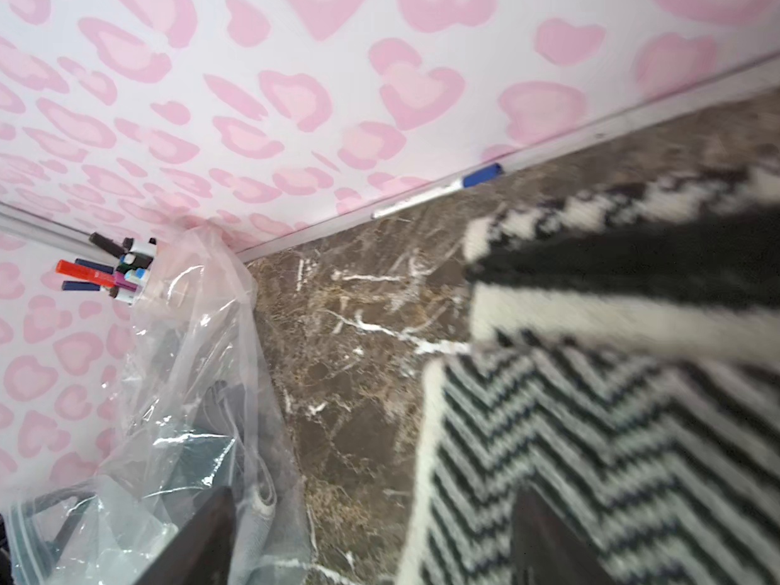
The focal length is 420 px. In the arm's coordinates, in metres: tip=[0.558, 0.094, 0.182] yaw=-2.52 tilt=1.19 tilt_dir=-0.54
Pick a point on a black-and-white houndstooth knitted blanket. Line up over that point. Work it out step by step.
Black-and-white houndstooth knitted blanket: pixel (716, 369)
Going straight down, the gripper lands at: (629, 535)
Gap right in the picture ≈ 0.064 m
Gap up in the picture ≈ 0.029 m
Picture right, in the arm's axes = (cos(yaw), sin(yaw)) = (cos(-2.52), sin(-2.52)) = (-0.813, -0.582)
Picture up, in the arm's axes = (-sin(yaw), cos(yaw)) = (0.582, -0.813)
Move = gap right × picture right + gap up × picture up = 0.064 × (-0.813, -0.582) + 0.029 × (0.582, -0.813) = (-0.035, -0.061) m
Target = tip + move = (0.558, 0.094) + (-0.035, -0.061) = (0.523, 0.033) m
Distance to move = √((-0.035)² + (-0.061)²) = 0.070 m
Lined up before moving (within 0.02 m)? 0.070 ≥ 0.02, so no
